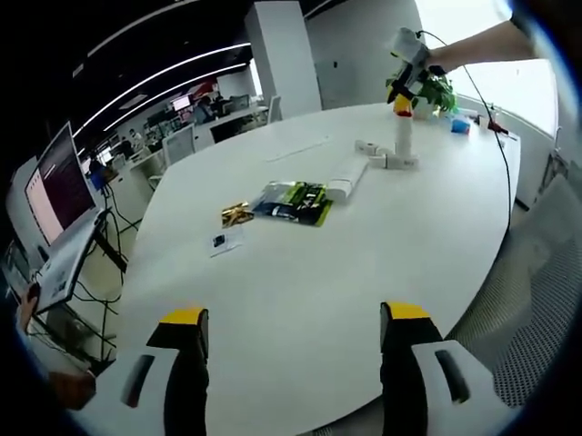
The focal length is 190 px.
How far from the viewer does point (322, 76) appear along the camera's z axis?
121.75 inches

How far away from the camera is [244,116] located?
2.239 metres

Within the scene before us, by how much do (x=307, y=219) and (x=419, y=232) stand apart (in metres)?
0.184

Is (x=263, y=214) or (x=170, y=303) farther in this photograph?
(x=263, y=214)

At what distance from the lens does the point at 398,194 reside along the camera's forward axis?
32.5 cm

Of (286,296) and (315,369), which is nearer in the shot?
(315,369)

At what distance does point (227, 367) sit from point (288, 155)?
1.792 ft

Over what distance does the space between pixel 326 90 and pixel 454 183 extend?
3835 mm

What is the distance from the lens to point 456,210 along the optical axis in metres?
0.258

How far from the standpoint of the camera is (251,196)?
0.419 m

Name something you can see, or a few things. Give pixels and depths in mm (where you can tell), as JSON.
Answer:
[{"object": "monitor", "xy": [56, 186]}, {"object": "green-black sachet", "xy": [293, 202], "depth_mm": 363}, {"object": "gold sachet", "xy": [238, 216], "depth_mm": 365}, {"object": "potted plant", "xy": [435, 94], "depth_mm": 592}, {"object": "white table", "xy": [300, 272], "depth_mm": 244}, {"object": "white bottle", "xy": [403, 142], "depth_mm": 377}]

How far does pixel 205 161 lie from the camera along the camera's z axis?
0.751 meters

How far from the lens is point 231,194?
1.472 ft

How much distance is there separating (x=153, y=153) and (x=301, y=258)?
263.8 cm

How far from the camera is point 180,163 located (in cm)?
88.8

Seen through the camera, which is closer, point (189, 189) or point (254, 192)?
point (254, 192)

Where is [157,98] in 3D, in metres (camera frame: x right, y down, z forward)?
(-3.829, -3.340, 3.560)

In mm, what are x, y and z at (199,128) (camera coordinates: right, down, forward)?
(-1363, -1282, 2306)
